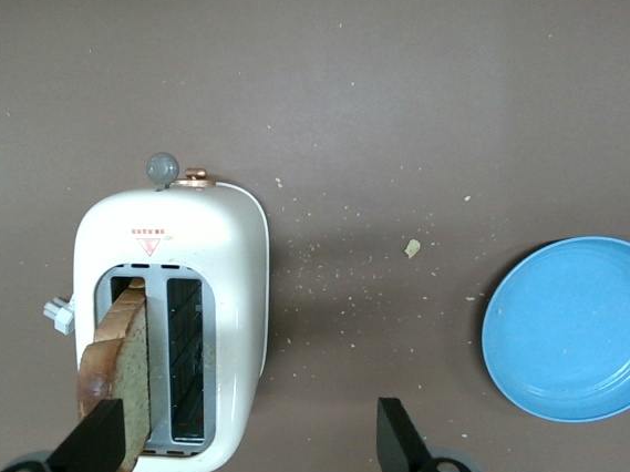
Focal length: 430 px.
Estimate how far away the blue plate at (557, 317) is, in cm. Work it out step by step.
True size ~ 19.1 cm
Opposite edges: (556, 243), (556, 420)
Size in the image = 420 - 243 = 177 px
Depth = focal length * true size / size in the image = 430 * 19.1 / 177 = 46.4 cm
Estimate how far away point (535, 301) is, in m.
0.450
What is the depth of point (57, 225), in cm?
47.0
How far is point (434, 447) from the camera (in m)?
0.489
